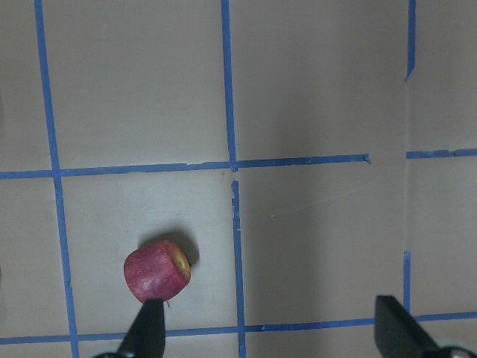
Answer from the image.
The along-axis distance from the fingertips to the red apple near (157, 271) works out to 0.27m.
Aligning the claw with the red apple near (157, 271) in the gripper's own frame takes 0.12m left and 0.09m down.
